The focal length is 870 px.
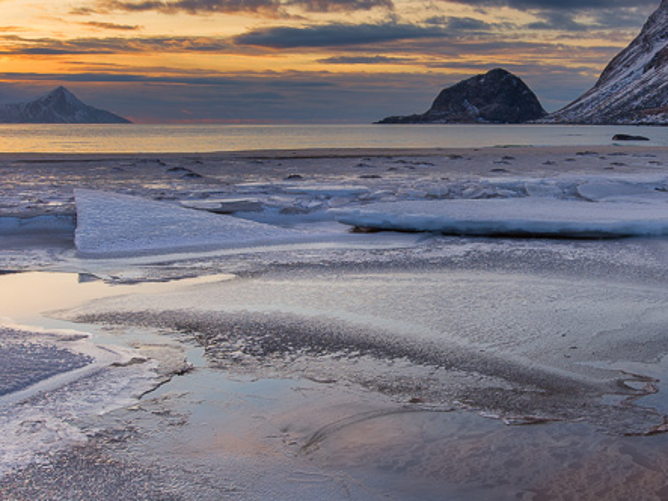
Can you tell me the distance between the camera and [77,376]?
5060 mm

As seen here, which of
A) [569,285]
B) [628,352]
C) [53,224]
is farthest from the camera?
[53,224]

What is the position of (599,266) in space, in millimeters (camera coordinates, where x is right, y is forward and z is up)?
(2556, 8033, -162)

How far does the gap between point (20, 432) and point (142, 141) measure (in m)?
51.8

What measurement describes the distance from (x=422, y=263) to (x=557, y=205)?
382 cm

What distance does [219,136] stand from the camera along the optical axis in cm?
7133

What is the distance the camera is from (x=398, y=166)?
73.6 feet

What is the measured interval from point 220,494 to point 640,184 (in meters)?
12.6

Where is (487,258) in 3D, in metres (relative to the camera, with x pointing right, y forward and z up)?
(1.58, 8.67, -0.09)

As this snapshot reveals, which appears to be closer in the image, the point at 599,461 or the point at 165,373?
the point at 599,461

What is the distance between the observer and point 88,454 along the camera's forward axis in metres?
3.93

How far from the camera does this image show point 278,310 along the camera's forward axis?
21.9 feet

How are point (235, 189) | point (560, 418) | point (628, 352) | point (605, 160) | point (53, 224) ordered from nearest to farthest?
point (560, 418)
point (628, 352)
point (53, 224)
point (235, 189)
point (605, 160)

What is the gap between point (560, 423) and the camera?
3.93m

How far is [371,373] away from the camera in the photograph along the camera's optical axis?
490 cm

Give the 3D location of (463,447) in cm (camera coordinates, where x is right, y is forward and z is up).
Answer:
(57, 374, -85)

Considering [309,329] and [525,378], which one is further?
[309,329]

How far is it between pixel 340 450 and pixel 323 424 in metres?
0.34

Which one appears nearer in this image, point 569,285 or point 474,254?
point 569,285

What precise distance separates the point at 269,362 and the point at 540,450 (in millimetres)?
2029

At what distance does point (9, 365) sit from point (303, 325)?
179 cm

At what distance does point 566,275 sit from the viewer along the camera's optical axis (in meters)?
7.60

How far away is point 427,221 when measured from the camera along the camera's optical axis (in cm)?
1073
